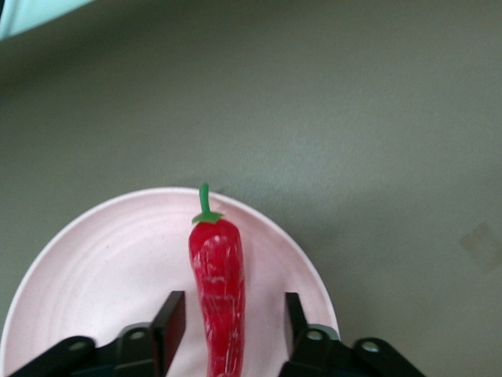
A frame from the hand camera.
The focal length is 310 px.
**Question:** Tell me how much farther the gripper must advance to line up with the plate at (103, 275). Roughly is fine.
**Answer:** 38 mm

**Question:** From the fingertips, how would one move along the gripper's axes to arrive at the red chili? Roughly is fine.
**Answer:** 9 mm left, then 7 mm up, then 3 mm forward

**Question:** How far does the plate sit to either side of the jaws? Roughly is fine.
**Answer:** 90 mm left

